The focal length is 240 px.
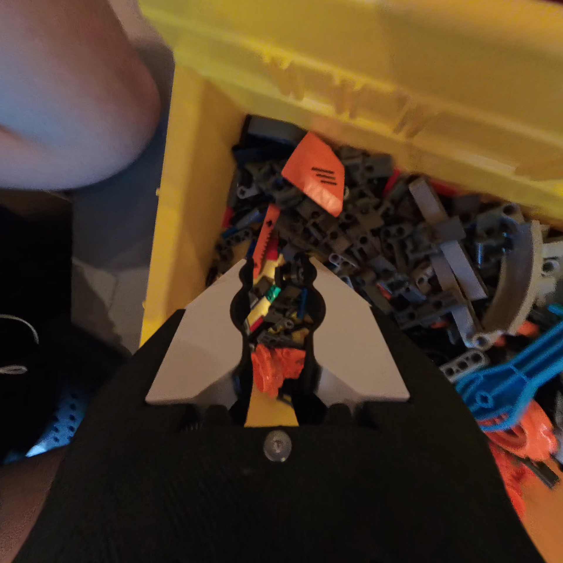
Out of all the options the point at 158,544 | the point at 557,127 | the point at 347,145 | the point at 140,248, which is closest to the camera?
the point at 158,544

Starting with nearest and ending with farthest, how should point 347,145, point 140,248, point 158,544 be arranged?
point 158,544 → point 347,145 → point 140,248

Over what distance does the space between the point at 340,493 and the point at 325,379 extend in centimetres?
2.8

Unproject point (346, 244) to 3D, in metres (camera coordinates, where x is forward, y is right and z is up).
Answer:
(0.142, 0.039, 0.022)

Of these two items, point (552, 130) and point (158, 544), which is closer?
point (158, 544)

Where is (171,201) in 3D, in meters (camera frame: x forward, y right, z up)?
(0.125, -0.058, 0.042)

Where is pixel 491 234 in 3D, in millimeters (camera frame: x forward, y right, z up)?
(117, 104, 23)

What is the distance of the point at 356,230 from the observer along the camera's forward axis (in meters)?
0.136

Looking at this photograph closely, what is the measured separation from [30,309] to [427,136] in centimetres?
34.3

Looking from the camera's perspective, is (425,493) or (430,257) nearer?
(425,493)

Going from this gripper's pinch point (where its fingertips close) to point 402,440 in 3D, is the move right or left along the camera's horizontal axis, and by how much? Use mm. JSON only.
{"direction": "right", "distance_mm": 30}

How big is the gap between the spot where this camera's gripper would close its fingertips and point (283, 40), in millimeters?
103

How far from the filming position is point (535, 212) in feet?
0.370

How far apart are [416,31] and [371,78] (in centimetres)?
1.9

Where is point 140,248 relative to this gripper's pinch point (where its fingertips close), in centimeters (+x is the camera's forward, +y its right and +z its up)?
(4.7, -11.8, 1.5)

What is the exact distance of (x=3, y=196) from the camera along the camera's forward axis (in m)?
0.296

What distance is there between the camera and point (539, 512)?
0.150 m

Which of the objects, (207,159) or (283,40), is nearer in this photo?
(283,40)

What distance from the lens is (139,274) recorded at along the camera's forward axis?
8.25 inches

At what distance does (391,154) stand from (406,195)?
28 mm

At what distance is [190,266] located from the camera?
0.515ft

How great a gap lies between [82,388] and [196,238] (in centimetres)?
23.6

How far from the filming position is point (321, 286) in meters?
0.106

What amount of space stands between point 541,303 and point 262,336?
16.1 centimetres

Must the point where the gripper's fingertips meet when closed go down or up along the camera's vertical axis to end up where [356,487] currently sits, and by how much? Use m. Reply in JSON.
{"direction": "down", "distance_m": 0.052}

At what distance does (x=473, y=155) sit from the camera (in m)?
0.087

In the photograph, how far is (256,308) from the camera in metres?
0.190
